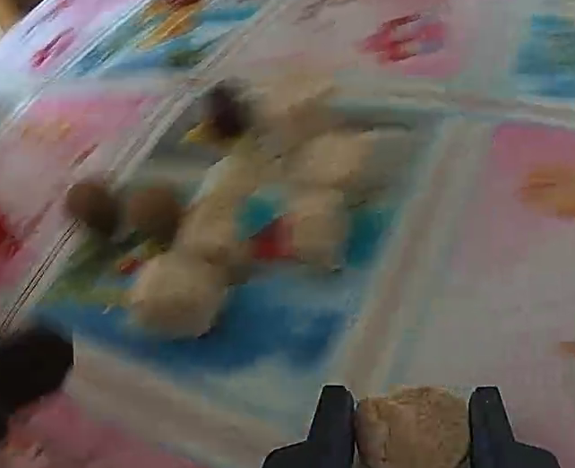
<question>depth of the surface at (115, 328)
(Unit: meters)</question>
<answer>0.182 meters</answer>
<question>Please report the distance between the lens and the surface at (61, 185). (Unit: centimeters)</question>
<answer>25.5 centimeters</answer>
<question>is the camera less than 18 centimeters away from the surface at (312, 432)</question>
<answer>yes</answer>
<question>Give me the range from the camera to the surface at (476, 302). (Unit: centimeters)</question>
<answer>14.7 centimeters</answer>
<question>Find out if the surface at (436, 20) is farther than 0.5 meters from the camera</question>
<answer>no</answer>
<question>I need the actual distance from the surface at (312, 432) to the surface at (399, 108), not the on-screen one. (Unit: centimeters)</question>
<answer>15.0 centimeters</answer>
